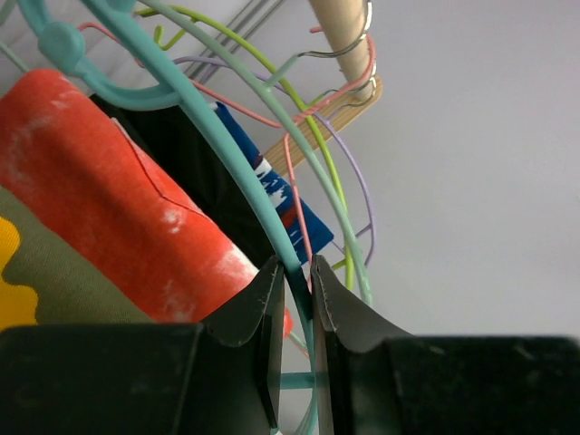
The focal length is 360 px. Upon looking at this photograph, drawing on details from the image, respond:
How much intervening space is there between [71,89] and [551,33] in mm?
663

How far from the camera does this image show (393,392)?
1.25 inches

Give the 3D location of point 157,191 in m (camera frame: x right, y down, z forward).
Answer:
(-0.093, -0.018, 0.240)

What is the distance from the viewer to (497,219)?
0.610m

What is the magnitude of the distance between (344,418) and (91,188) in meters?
0.224

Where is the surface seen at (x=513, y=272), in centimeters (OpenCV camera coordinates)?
(38.9, 9.7, 62.4)

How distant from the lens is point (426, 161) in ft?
1.987

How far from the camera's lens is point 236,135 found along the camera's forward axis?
0.490m

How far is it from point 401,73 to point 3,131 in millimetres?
546

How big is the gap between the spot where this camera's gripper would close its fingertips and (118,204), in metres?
0.146

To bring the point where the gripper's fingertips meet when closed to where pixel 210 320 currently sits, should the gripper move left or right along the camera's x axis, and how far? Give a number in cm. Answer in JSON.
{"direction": "left", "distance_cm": 2.0}

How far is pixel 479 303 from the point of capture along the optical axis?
643mm

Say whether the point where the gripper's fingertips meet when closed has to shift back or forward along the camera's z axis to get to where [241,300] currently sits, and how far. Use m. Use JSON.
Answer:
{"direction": "back", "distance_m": 0.055}

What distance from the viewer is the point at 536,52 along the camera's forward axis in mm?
554

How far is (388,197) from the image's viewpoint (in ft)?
2.054

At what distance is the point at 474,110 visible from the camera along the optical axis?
58.1cm

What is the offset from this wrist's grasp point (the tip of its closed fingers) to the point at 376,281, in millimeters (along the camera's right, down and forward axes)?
(152, 99, 513)

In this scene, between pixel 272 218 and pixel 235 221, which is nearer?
pixel 272 218

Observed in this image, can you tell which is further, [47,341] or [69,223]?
[69,223]

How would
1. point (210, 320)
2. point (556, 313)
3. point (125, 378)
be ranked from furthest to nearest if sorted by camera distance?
1. point (556, 313)
2. point (210, 320)
3. point (125, 378)

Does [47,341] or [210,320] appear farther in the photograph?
[210,320]

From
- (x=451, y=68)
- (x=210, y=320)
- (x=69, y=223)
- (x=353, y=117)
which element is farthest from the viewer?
(x=451, y=68)

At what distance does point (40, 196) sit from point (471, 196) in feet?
1.986

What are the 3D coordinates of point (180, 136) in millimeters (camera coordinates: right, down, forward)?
(-121, -87, 377)

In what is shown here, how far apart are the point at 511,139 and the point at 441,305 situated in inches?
12.39

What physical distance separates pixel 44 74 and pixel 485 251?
0.656m

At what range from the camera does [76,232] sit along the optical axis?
235 mm
